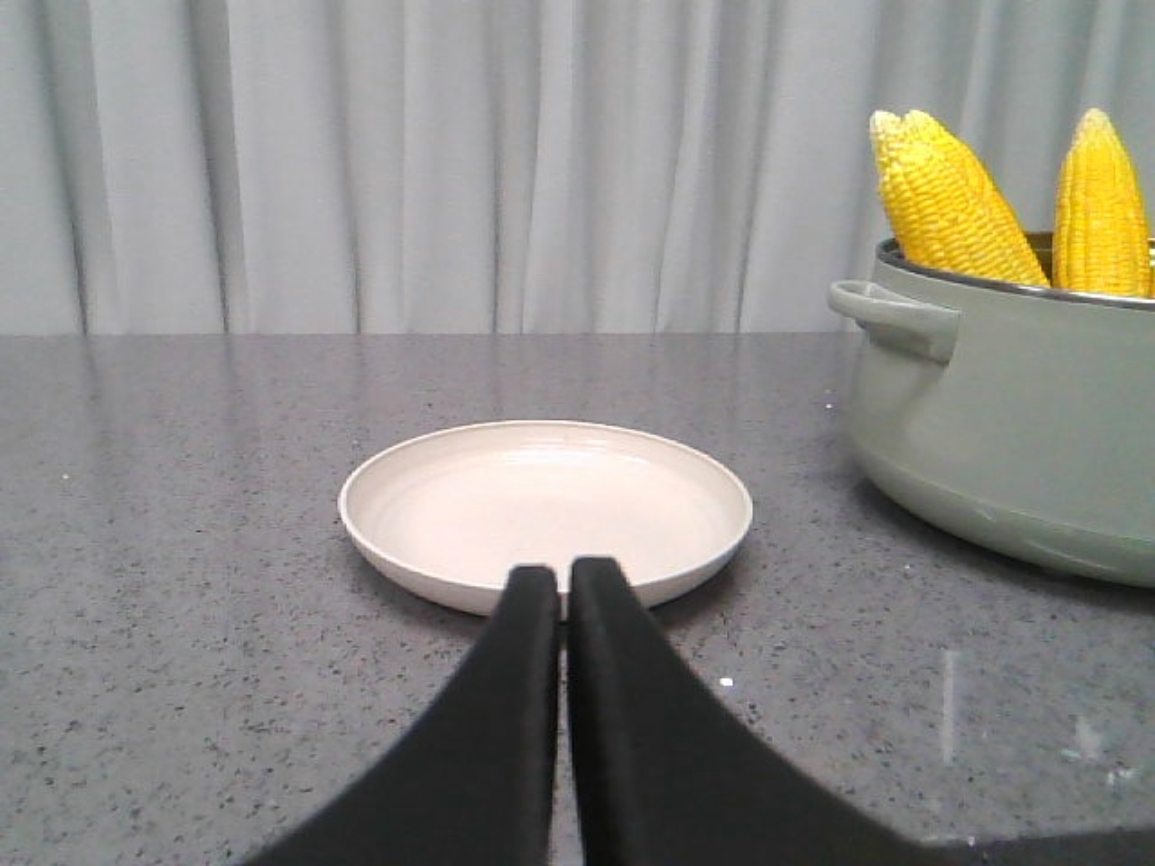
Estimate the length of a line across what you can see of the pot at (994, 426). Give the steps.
Physical size ~ 12.0 cm
Opposite edges: (968, 538), (1027, 285)
Size in pixels = sqrt((1027 - 968)**2 + (538 - 285)**2) = 260 px
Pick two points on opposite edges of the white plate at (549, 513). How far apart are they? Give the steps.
Physical size ~ 19.0 cm
Opposite edges: (346, 523), (751, 505)
Size in pixels = sqrt((751 - 346)**2 + (523 - 505)**2) = 405 px
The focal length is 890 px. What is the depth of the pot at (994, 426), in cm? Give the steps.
Depth = focal length * physical size / size in pixels = 890 * 12.0 / 260 = 41.1 cm
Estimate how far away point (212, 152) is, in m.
0.80
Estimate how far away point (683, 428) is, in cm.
61.5
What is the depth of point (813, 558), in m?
0.44
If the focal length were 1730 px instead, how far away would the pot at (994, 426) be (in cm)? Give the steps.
Depth = focal length * physical size / size in pixels = 1730 * 12.0 / 260 = 79.8 cm
